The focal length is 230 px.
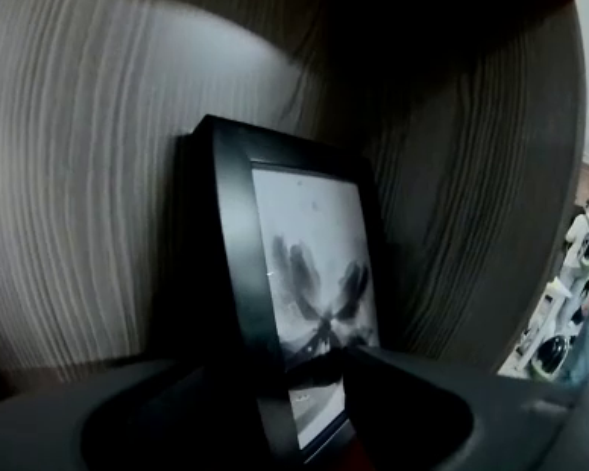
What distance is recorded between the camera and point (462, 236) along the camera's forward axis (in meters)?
0.110

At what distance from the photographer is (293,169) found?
8.8 centimetres

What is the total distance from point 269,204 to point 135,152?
47mm

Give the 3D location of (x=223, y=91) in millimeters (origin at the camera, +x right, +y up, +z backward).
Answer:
(-25, 53, -74)

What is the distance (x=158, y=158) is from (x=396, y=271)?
5.45 inches

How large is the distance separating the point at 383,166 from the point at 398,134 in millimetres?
22

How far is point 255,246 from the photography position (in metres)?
0.073

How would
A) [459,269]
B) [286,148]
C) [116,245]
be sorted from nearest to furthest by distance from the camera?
[116,245]
[286,148]
[459,269]

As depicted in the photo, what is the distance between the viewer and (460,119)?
0.102 m

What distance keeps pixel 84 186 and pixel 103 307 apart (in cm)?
4.0

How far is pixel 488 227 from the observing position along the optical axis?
10.1cm

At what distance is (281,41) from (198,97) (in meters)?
0.049

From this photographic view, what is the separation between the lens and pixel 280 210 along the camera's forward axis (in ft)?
0.269

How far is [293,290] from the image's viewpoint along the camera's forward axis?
0.305 feet

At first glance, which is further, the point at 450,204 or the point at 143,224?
the point at 450,204

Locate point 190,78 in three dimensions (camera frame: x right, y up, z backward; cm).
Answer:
(-3.4, 5.3, -6.4)

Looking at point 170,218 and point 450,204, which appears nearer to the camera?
point 170,218

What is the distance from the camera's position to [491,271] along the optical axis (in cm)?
10.1

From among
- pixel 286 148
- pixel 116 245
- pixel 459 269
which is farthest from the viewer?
pixel 459 269

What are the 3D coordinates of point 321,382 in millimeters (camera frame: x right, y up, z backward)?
(12, -63, -88)

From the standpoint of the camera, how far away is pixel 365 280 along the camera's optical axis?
0.387 feet

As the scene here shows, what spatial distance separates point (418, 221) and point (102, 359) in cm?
16.3

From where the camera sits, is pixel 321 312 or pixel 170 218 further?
pixel 321 312
